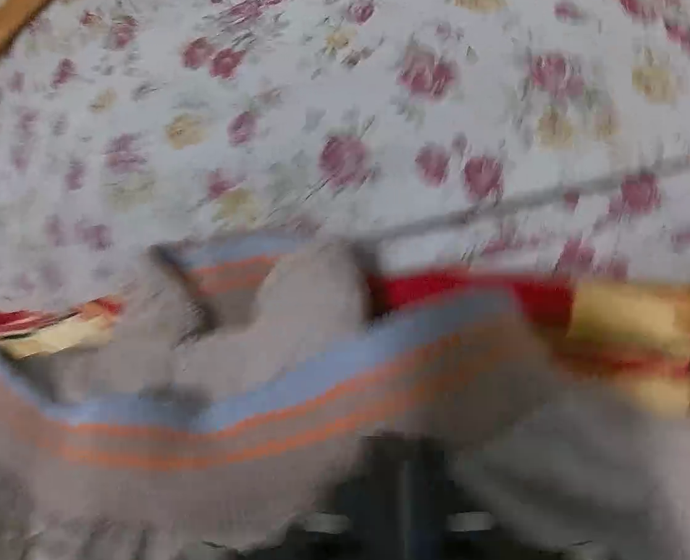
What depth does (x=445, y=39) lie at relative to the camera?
158 millimetres

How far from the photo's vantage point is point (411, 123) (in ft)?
0.55

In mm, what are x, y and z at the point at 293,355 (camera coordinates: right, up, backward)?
(-19, -27, -135)

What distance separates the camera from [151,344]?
176 millimetres

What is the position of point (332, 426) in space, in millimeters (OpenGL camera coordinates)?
(-5, -46, -115)

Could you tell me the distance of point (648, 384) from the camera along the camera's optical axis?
0.13m

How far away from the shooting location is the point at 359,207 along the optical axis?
18.5 centimetres

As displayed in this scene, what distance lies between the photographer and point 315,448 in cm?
11.3

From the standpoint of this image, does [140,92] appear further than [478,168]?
Yes

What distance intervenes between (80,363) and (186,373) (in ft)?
0.30

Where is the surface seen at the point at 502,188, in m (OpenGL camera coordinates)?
(0.071, 0.045, -0.164)

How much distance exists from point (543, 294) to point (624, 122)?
0.10 m

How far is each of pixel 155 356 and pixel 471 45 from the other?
21.6 centimetres

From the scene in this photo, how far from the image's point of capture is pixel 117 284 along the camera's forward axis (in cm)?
25.0

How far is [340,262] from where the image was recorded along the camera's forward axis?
0.490ft

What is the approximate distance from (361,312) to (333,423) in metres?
0.04

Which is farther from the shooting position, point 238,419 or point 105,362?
point 105,362

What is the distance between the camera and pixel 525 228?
0.17 m

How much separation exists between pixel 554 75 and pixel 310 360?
0.562 ft

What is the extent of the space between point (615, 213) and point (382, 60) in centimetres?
13.8

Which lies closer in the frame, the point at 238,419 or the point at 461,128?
the point at 238,419
